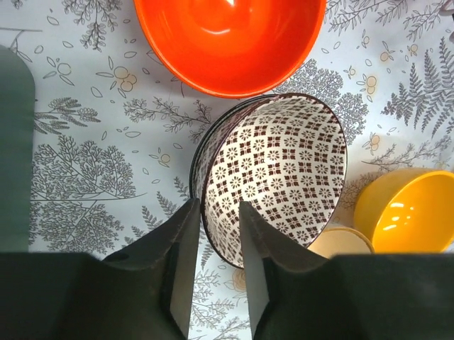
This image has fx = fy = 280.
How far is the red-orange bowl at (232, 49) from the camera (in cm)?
16.7
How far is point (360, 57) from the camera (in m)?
0.247
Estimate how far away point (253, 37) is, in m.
0.185
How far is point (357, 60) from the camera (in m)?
0.247
